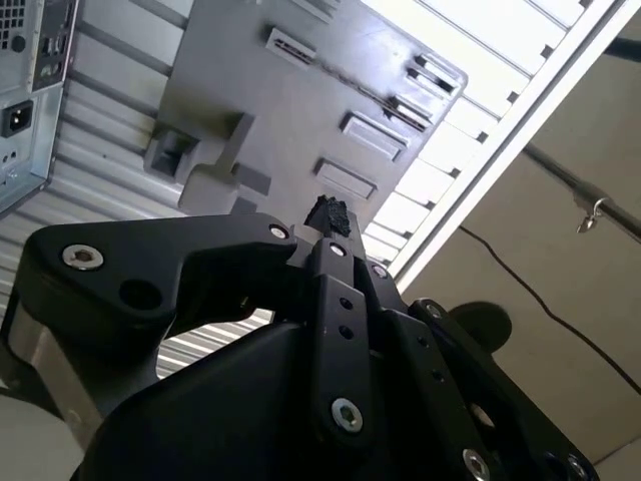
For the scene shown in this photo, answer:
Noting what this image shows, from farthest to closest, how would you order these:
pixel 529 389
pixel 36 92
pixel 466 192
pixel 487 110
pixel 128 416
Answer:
pixel 529 389 > pixel 466 192 > pixel 487 110 > pixel 36 92 > pixel 128 416

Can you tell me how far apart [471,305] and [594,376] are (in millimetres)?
824

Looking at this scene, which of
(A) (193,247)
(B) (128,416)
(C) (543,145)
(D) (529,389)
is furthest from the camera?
(D) (529,389)

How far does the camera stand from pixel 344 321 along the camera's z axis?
0.282 feet

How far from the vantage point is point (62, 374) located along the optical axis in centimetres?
6.5

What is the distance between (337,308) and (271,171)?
0.950ft

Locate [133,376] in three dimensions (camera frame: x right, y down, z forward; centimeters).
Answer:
(-3.2, 2.3, 6.7)

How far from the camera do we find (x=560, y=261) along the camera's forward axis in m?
1.418

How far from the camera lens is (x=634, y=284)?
149.1cm

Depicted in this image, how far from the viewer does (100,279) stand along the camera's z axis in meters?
0.068

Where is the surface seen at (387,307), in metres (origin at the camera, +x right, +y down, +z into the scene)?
(0.018, 0.018, 0.106)

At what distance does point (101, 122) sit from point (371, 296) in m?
0.331

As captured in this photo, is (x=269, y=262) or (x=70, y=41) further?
(x=70, y=41)

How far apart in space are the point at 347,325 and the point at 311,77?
27.9 cm

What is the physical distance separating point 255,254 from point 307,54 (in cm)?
23.4

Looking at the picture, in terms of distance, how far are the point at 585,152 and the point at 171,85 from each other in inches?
49.76

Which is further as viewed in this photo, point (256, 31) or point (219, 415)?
point (256, 31)

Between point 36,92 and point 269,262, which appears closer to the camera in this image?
point 269,262

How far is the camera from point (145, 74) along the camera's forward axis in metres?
0.323

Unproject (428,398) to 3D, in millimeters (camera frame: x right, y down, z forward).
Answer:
(20, 30, 74)

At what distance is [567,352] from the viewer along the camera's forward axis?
169.8 cm

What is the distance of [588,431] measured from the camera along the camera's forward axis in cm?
204.7

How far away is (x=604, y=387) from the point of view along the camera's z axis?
184.6 cm
